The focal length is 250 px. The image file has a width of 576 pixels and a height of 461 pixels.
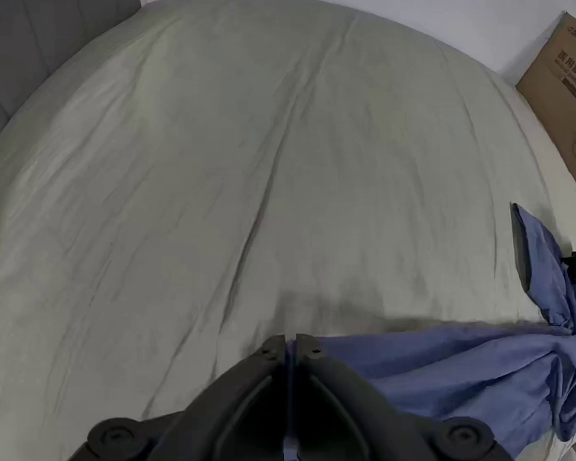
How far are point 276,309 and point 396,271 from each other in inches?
4.01

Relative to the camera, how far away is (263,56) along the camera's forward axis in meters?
0.312

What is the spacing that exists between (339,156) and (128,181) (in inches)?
7.96

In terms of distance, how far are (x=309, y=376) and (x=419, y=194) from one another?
214 mm

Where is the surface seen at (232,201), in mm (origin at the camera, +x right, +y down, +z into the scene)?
(-45, -23, 196)

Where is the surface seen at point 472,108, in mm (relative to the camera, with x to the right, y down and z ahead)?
(358, -241, 353)

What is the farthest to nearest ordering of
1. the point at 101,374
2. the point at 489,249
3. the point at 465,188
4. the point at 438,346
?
the point at 465,188 → the point at 489,249 → the point at 438,346 → the point at 101,374

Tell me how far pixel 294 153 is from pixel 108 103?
0.854 ft

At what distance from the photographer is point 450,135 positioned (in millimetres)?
288

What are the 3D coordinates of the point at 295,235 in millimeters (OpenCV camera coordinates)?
(6, 4, 191)

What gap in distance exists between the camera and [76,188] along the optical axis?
0.183m

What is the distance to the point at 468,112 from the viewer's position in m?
0.338

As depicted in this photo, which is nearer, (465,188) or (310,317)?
(310,317)

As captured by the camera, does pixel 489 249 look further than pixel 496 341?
Yes

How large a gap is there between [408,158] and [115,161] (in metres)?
0.309

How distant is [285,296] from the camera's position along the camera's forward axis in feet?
0.556

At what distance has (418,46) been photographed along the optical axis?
469 millimetres

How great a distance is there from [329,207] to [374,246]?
50 millimetres

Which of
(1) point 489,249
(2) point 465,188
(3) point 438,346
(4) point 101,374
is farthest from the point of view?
(2) point 465,188

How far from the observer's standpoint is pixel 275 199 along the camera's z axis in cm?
20.3

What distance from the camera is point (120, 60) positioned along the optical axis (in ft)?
0.969

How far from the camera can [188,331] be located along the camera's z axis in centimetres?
14.9

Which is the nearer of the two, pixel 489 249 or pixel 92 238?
pixel 92 238
